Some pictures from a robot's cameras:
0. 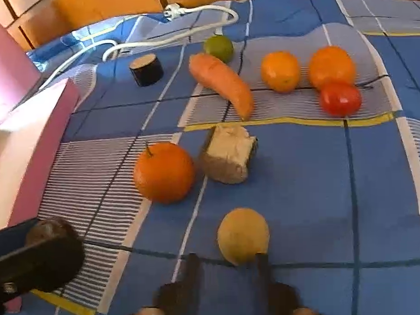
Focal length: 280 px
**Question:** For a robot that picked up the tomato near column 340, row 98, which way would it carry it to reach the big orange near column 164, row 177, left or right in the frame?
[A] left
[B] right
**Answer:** A

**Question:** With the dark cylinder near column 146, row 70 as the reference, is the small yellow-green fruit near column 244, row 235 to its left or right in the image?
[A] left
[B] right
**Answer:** B

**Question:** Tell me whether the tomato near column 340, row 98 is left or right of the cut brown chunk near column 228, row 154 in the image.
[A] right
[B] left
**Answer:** A

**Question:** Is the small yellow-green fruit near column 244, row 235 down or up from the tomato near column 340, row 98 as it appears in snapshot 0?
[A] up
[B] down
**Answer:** B

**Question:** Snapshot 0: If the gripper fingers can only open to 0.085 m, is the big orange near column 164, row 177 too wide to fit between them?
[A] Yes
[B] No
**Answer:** B

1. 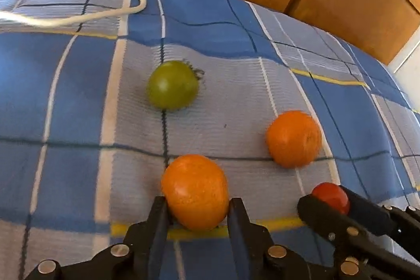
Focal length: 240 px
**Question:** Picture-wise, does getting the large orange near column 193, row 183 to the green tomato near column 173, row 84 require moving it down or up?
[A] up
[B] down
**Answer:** A

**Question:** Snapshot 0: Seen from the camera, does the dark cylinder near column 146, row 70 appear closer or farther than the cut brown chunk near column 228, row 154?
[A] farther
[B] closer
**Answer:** A

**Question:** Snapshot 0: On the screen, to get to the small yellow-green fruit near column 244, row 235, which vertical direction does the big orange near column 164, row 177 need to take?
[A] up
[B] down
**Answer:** B

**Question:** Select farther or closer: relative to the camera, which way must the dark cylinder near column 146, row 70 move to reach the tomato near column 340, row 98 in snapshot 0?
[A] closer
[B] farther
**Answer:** A

